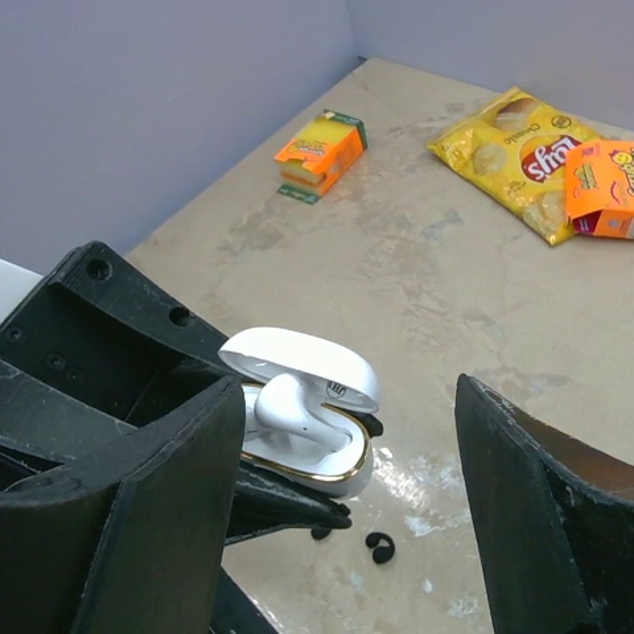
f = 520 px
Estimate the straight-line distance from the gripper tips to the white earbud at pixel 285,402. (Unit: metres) 0.018 metres
